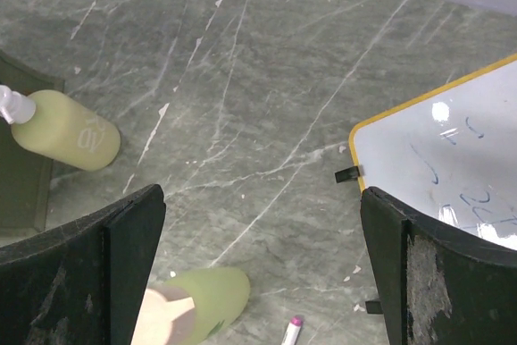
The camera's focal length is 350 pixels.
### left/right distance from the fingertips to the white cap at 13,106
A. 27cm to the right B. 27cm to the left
B

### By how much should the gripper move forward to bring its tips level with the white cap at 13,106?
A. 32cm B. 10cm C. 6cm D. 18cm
D

